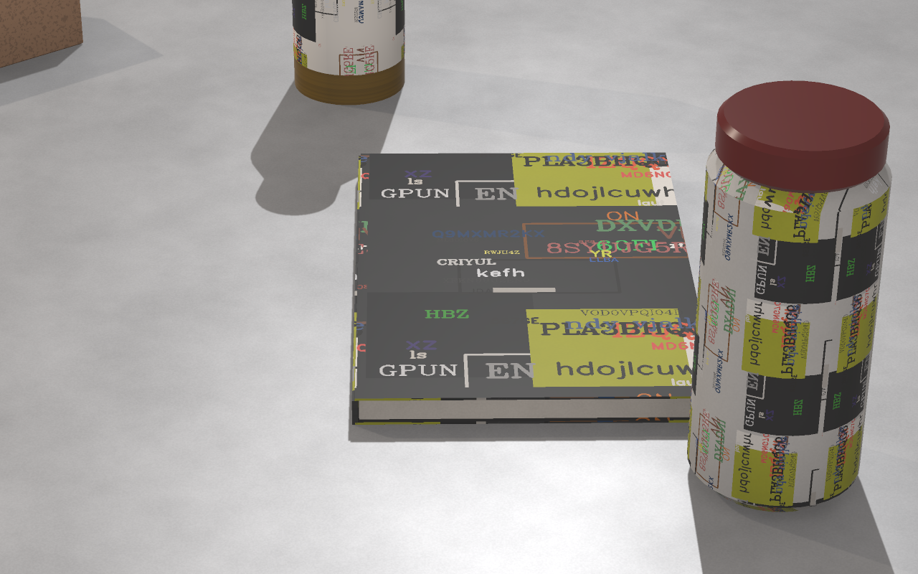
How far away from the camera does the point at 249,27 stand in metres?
1.17

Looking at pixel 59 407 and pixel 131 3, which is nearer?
pixel 59 407

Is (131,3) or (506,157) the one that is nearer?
(506,157)

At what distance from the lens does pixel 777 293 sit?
2.521 feet

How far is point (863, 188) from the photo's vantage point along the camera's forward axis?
29.91 inches

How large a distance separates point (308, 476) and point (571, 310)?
0.14 m

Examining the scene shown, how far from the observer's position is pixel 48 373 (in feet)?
2.92

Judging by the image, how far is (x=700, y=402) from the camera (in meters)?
0.81

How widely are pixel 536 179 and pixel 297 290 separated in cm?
12.3

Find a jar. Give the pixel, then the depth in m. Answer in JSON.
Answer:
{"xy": [788, 293], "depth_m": 0.768}

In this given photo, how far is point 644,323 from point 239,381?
155 mm

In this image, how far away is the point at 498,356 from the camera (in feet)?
2.90

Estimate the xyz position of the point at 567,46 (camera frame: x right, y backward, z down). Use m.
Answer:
(0.052, -1.149, -0.116)

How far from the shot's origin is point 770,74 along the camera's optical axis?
1.12m

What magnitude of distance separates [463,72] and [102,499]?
0.37 m

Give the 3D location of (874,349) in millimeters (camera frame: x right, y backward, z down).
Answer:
(159, -911, 24)

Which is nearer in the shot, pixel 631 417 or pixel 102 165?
pixel 631 417

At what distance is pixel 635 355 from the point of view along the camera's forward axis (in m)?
0.88
